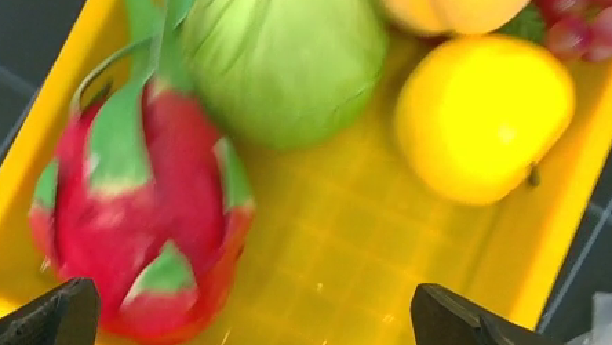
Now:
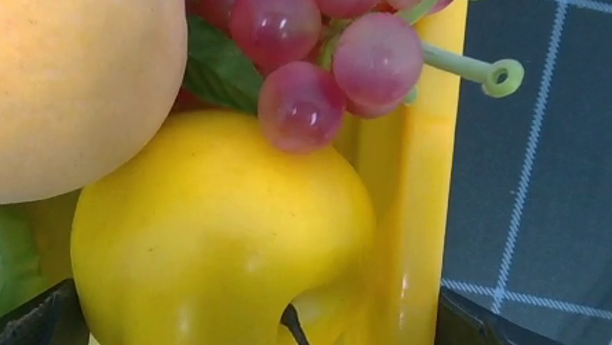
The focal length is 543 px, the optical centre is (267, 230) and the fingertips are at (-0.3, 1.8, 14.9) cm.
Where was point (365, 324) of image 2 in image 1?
[554, 173]
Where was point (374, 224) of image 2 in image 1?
[573, 113]
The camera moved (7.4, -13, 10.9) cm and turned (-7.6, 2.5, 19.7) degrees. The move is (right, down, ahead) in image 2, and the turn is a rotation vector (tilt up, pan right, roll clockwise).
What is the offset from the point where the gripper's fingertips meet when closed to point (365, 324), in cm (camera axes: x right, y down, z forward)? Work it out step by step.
In image 1: (554, 173)
Lens distortion: small
Corrected for the turn = (554, 173) rotated by (7.6, -2.5, -19.7) degrees = (486, 10)
Shift in y = 10 − 324 = -314 px
Pixels from centre = 10 − 230 = -220 px
Depth = (focal length × move down − pixels from centre × move ahead) ÷ shift = (543 × (-13) − (-220) × 10.9) ÷ (-314) = (-7059 − (-2398)) ÷ (-314) = -4661 ÷ (-314) = 14.8 cm
Right of the camera = (x − centre x) × depth ÷ focal length = (365 − 267) × 14.8 ÷ 543 = 2.7 cm
Down from the camera = (y − centre y) × depth ÷ focal length = (324 − 230) × 14.8 ÷ 543 = 2.6 cm
From the fingertips = (right, down, depth) − fingertips = (2.7, 2.6, 14.8) − (-0.3, 1.8, 14.9) = (3.0, 0.8, -0.1) cm
Between the fingers? maybe
